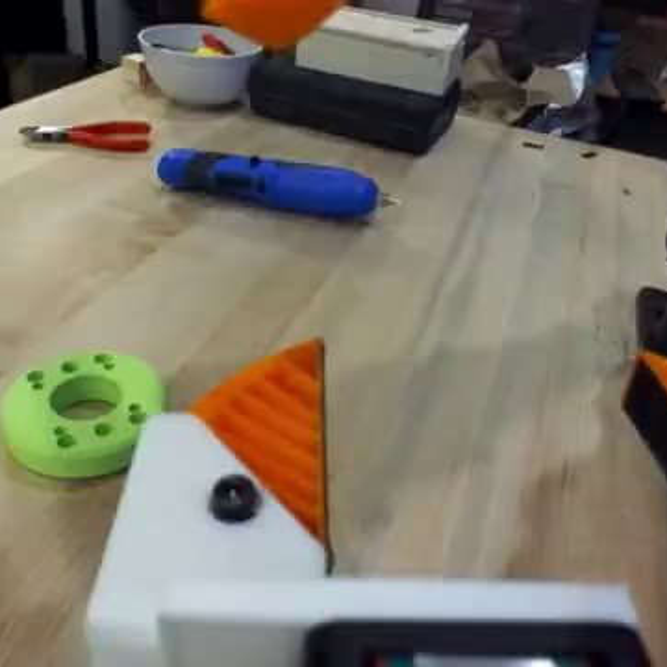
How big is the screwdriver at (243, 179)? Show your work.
Real size ≈ 23.4 cm
Edges: (157, 168), (396, 200)
Size in the image = √((396 - 157)² + (200 - 168)²) = 241 px
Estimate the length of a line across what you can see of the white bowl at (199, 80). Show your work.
Real size ≈ 12.4 cm
Edges: (147, 64), (252, 64)
Size in the image = 252 - 147 = 105 px
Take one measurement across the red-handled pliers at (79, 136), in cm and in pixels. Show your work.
Real size ≈ 11.8 cm
Edges: (25, 136), (141, 136)
Size in the image = 141 - 25 = 116 px
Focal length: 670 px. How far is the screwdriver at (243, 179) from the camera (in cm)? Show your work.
Depth = focal length · real size / size in the image = 670 · 23.4 / 241 = 65.1 cm
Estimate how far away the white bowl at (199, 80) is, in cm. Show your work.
Depth = focal length · real size / size in the image = 670 · 12.4 / 105 = 79.1 cm
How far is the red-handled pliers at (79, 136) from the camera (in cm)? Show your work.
Depth = focal length · real size / size in the image = 670 · 11.8 / 116 = 68.2 cm
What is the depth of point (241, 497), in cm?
13.1
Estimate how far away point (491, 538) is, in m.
0.352
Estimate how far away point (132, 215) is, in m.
0.594
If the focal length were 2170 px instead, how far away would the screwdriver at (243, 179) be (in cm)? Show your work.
Depth = focal length · real size / size in the image = 2170 · 23.4 / 241 = 210.7 cm
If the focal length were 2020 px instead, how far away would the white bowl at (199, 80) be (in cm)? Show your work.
Depth = focal length · real size / size in the image = 2020 · 12.4 / 105 = 238.6 cm
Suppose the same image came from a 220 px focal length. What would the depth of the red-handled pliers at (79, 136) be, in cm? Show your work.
Depth = focal length · real size / size in the image = 220 · 11.8 / 116 = 22.4 cm
